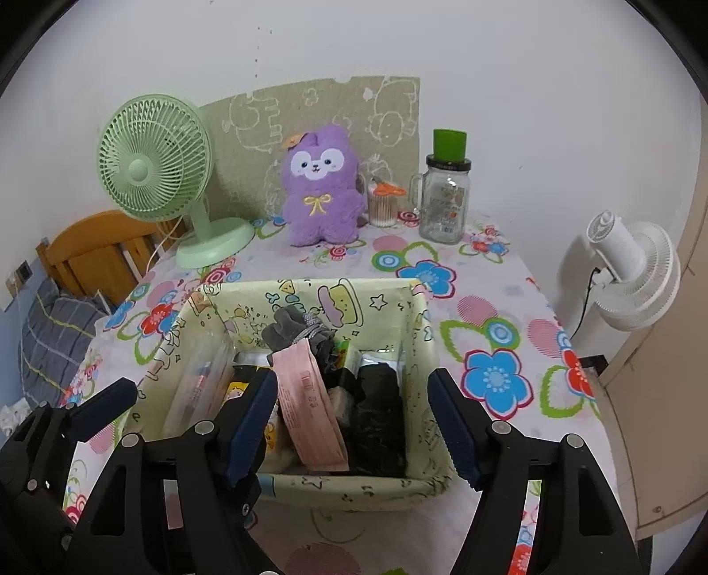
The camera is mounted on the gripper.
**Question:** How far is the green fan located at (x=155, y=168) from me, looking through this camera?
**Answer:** The depth is 0.272 m.

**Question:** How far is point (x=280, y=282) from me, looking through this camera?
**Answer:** The depth is 0.212 m.

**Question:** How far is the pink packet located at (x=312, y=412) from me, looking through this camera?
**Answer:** The depth is 0.166 m.

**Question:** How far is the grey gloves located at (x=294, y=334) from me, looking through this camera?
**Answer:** The depth is 0.192 m.

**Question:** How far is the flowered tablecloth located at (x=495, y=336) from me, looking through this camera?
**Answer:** The depth is 0.278 m.

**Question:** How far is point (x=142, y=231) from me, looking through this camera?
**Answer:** The depth is 0.545 m.

